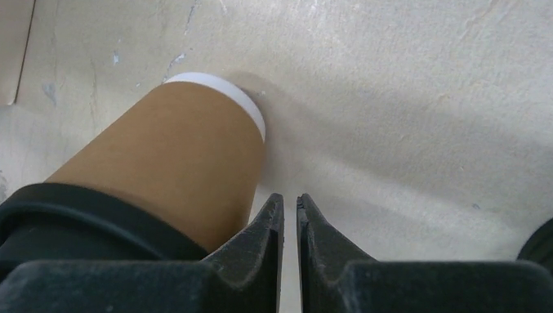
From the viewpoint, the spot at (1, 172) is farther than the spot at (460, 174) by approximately 21 centimetres.
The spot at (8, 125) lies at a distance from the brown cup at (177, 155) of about 28 centimetres.
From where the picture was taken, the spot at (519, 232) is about 15 centimetres away.
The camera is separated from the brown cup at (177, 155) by 13 centimetres.
